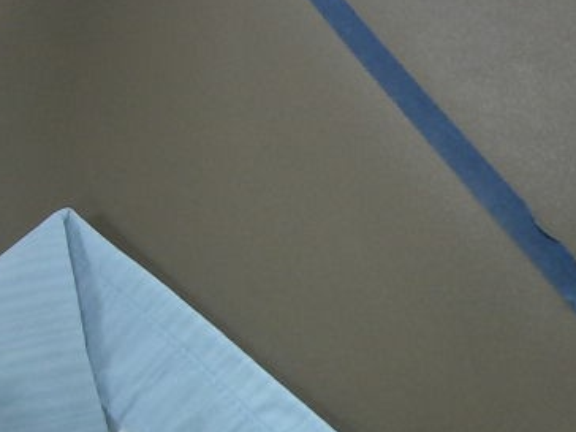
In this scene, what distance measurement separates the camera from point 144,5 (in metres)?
0.313

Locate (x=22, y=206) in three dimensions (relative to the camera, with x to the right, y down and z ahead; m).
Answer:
(-0.101, -0.003, 0.292)

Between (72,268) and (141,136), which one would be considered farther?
(141,136)

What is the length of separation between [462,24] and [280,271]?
104 mm

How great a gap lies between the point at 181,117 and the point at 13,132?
0.078 m

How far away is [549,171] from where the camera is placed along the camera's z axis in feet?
0.700

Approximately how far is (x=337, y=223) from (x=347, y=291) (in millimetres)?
24

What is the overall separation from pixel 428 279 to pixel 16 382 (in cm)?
14.0

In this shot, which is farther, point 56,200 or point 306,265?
point 56,200

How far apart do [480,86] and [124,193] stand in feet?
0.434

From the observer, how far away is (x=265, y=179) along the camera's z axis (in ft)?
0.827

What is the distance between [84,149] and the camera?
29.2 centimetres

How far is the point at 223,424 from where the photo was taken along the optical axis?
0.712 ft

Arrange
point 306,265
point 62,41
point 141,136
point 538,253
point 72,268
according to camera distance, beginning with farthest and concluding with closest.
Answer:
point 62,41 > point 141,136 > point 72,268 > point 306,265 > point 538,253

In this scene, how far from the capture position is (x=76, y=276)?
0.259 meters

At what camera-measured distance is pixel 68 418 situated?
0.240 m

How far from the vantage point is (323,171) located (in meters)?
0.244

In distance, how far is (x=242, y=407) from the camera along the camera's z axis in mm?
217

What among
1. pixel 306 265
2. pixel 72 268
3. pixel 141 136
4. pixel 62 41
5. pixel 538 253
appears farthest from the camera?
pixel 62 41

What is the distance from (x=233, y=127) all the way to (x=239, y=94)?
14 millimetres

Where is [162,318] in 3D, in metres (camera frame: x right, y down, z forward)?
(-0.041, 0.034, 0.241)

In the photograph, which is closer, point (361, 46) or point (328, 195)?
point (328, 195)

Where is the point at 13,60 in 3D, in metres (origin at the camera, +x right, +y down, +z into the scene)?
(-0.117, -0.066, 0.330)
